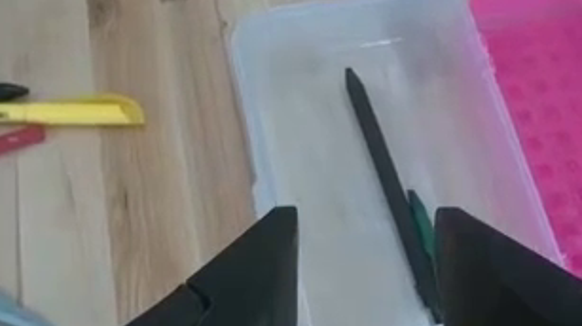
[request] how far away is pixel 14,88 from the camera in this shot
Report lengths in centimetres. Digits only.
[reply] 34.1
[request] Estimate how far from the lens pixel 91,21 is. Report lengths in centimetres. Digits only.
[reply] 36.6
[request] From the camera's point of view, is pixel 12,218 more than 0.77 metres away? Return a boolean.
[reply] false
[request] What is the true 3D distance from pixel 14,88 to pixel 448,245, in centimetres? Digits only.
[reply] 30.7
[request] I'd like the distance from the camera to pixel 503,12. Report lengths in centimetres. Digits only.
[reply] 36.1
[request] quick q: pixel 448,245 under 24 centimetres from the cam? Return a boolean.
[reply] true
